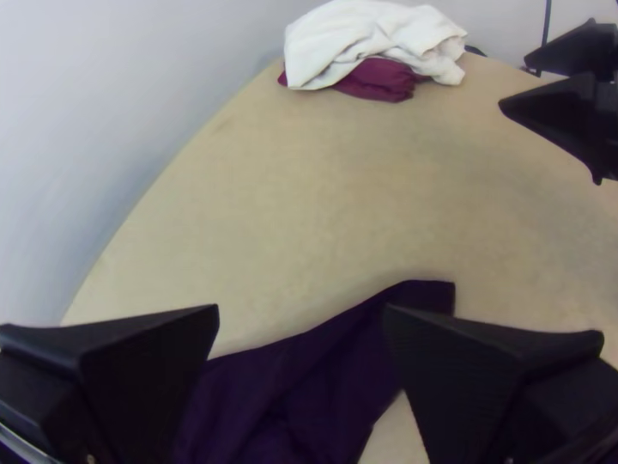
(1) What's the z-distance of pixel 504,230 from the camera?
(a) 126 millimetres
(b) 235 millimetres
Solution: (b)
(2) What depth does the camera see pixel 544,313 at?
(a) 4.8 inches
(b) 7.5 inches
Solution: (b)
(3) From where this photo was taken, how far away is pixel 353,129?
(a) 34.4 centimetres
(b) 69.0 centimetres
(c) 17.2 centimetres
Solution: (a)
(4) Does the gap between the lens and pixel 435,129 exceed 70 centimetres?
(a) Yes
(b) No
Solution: (b)
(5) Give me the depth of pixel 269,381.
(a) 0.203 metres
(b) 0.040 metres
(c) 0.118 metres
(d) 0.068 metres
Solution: (a)
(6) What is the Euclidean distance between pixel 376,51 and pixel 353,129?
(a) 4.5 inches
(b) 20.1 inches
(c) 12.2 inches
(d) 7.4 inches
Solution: (a)
